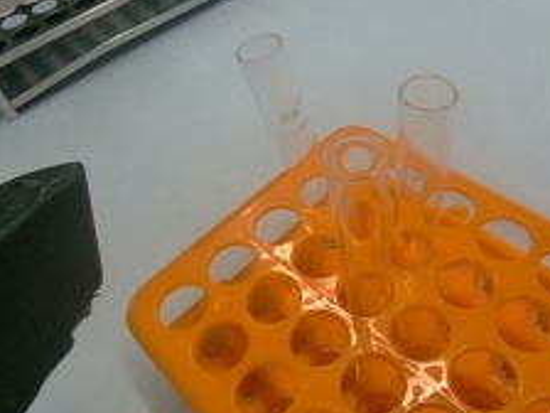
range to the spot at column 55, row 38 ... 37 centimeters.
depth to the spot at column 514, row 173 ... 25 centimeters.
the spot at column 52, row 23 depth ... 37 centimeters.
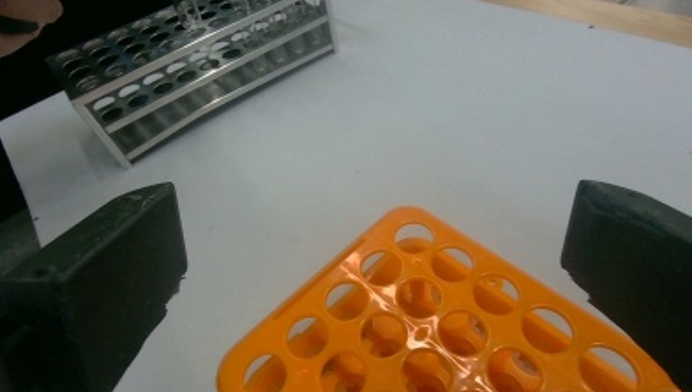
range to the spot at column 149, row 221 ... 7 centimeters.
depth to the spot at column 332, row 29 ... 39 centimeters.
the spot at column 258, row 103 depth ... 37 centimeters.
